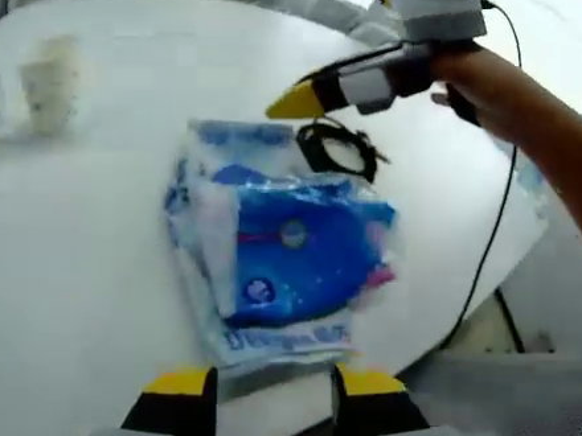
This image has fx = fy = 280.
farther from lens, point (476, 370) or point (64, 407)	point (476, 370)
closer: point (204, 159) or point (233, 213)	point (233, 213)
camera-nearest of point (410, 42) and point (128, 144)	point (410, 42)
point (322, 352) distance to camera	158 mm
